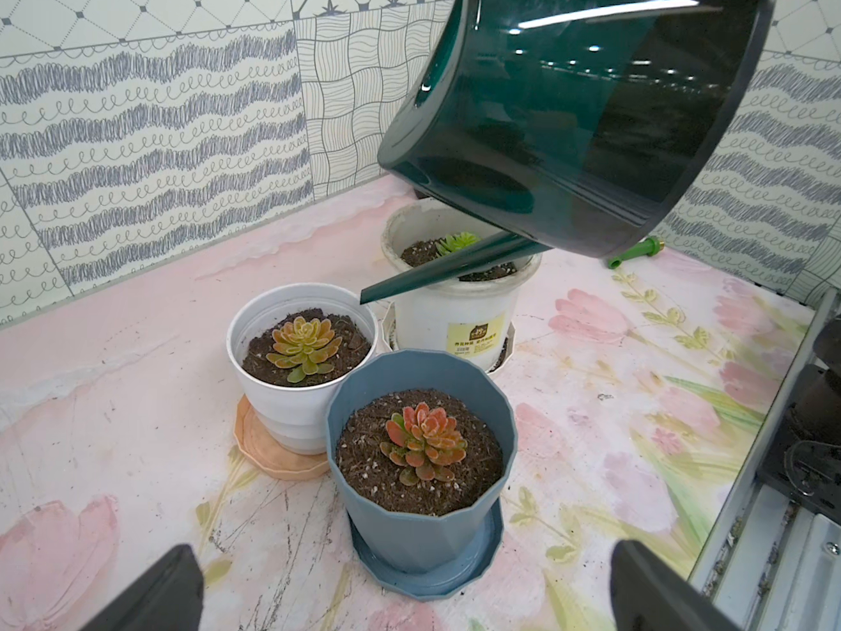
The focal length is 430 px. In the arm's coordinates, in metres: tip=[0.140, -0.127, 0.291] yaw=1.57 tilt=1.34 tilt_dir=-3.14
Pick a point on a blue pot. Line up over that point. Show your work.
Blue pot: pixel (416, 542)
Going straight down, the gripper lands: below the image
Gap right in the image ≈ 0.004 m
Gap up in the image ≈ 0.090 m
Image right, in the arm's axes = (cos(yaw), sin(yaw)) = (cos(1.57), sin(1.57)) = (0.001, 1.000)
Image up, in the arm's axes = (-sin(yaw), cos(yaw)) = (-1.000, 0.001)
Move = gap right * image right + gap up * image up = 0.004 * (0.001, 1.000) + 0.090 * (-1.000, 0.001) = (-0.090, 0.004) m
New position = tip + move = (0.140, -0.127) + (-0.090, 0.004) = (0.050, -0.123) m
Length of the move = sqrt((-0.090)^2 + 0.004^2) = 0.090 m
Lined up before moving (within 0.02 m)? 0.090 >= 0.02, so no
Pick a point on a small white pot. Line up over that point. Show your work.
Small white pot: pixel (288, 408)
Going straight down, the gripper lands: below the image
Gap right in the image ≈ -0.097 m
Gap up in the image ≈ 0.185 m
Image right, in the arm's axes = (cos(yaw), sin(yaw)) = (cos(1.57), sin(1.57)) = (0.001, 1.000)
Image up, in the arm's axes = (-sin(yaw), cos(yaw)) = (-1.000, 0.001)
Move = gap right * image right + gap up * image up = -0.097 * (0.001, 1.000) + 0.185 * (-1.000, 0.001) = (-0.185, -0.097) m
New position = tip + move = (0.140, -0.127) + (-0.185, -0.097) = (-0.045, -0.224) m
Length of the move = sqrt((-0.185)^2 + (-0.097)^2) = 0.209 m
Lined up before moving (within 0.02 m)? 0.209 >= 0.02, so no
